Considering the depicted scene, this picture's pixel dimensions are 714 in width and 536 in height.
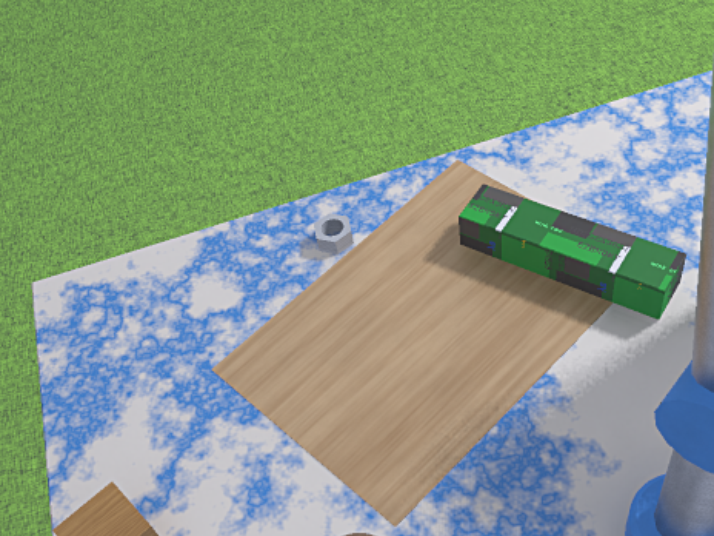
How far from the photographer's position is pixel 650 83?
2.09 meters

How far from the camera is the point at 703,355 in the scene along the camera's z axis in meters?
0.42

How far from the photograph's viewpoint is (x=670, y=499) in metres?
0.53

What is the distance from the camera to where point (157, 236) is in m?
2.00

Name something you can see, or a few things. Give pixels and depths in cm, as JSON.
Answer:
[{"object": "box", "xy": [573, 250], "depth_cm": 72.3}, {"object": "nut", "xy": [333, 227], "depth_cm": 82.2}]
